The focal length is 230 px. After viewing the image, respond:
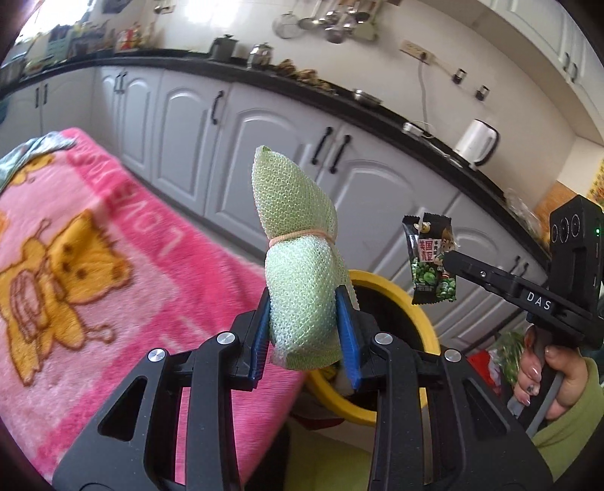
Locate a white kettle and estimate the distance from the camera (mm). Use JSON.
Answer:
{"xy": [478, 142], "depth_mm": 714}

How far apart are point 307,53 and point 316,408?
1382 millimetres

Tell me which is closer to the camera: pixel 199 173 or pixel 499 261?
pixel 499 261

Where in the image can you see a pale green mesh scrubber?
(298, 242)

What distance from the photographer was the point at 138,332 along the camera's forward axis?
16.2cm

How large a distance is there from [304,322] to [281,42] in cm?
137.6

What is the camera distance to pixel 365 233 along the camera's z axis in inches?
29.13

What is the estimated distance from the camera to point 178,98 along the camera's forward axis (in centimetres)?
69.5

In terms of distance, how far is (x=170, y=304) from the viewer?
0.650ft

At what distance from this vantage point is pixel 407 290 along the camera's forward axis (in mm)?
794

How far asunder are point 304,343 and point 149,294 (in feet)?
0.611

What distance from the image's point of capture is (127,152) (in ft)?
3.138

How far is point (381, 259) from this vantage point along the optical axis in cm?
77.0

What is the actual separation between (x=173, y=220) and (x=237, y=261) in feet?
0.353

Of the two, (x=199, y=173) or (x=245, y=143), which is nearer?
(x=245, y=143)

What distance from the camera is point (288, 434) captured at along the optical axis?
211 millimetres

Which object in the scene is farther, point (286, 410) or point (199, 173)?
point (199, 173)

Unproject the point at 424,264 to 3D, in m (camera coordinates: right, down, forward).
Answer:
(0.100, 0.020, 0.170)

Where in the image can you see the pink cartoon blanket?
[87,242]

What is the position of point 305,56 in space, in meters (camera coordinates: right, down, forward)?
(0.017, -0.951, 0.932)
